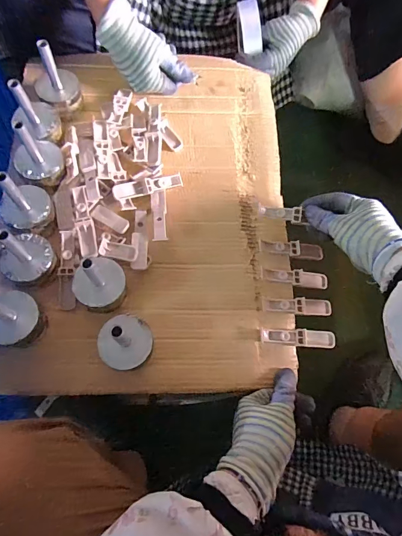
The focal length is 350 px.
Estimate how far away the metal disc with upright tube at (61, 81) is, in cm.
48.8
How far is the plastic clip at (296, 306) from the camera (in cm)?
46.1
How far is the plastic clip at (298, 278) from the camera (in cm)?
47.4
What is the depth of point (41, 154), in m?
0.417
